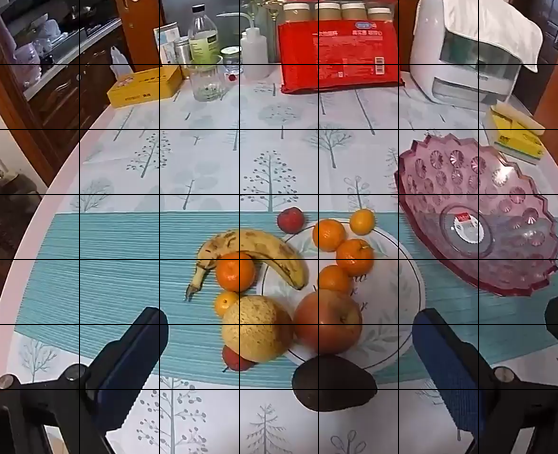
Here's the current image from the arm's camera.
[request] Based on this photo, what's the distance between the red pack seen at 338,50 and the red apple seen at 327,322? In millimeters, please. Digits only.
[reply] 533
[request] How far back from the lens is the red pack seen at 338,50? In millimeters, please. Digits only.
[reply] 520
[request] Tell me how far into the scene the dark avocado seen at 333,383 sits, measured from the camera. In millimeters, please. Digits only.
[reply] 224
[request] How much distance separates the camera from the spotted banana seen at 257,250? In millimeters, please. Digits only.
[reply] 340
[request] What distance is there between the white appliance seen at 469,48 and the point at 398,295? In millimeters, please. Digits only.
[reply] 547
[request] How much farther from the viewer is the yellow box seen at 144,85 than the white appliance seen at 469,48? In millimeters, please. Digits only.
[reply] 152
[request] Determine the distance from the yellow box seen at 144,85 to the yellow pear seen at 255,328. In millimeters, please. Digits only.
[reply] 629
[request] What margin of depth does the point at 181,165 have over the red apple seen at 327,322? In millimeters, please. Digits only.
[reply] 216
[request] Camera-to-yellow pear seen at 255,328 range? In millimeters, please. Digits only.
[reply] 242
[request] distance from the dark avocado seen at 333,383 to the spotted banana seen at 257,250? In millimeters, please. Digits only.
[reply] 174
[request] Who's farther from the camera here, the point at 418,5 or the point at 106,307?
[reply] point at 418,5
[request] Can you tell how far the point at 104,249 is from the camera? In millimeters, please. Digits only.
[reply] 378
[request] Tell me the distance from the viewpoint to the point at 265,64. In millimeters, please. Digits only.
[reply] 622
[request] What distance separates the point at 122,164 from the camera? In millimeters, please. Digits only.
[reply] 486
